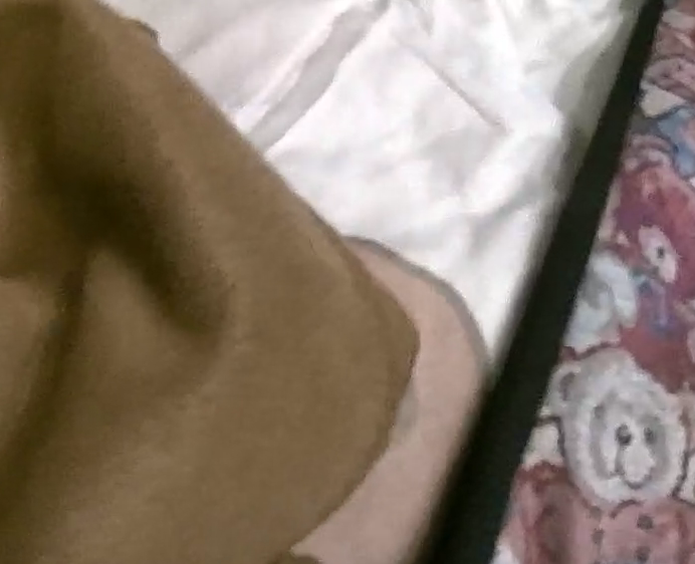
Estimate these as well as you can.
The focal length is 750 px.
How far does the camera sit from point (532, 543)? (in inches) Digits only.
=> 5.5
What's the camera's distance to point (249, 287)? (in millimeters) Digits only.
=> 101
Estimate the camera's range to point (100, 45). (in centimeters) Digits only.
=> 10.9
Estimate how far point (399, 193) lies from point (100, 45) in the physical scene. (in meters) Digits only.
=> 0.090
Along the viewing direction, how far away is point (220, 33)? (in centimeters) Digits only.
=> 20.6
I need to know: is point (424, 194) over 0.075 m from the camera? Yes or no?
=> yes
